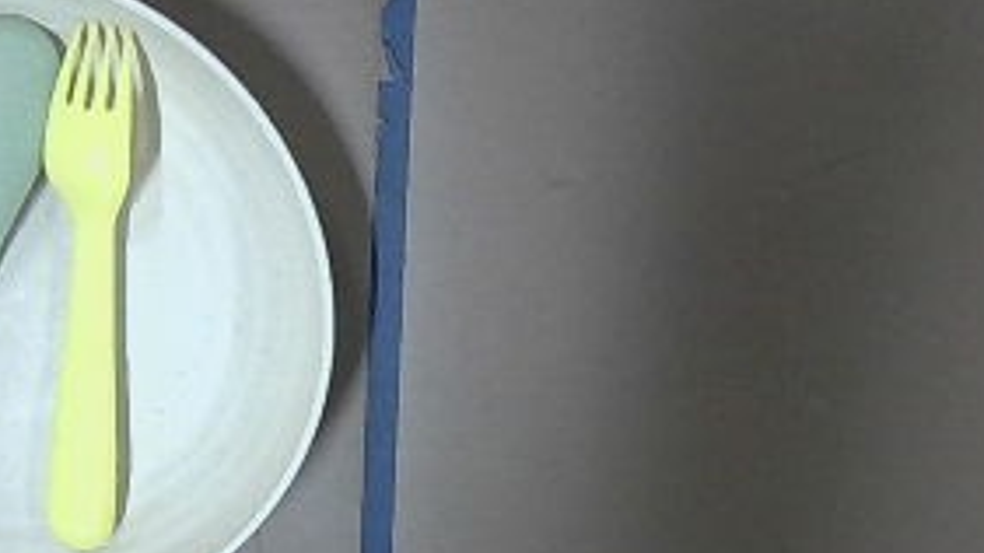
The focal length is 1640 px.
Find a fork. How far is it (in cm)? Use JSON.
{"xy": [96, 89], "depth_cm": 45.4}
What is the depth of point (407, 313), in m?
0.486
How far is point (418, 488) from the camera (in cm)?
49.9
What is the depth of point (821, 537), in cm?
49.6
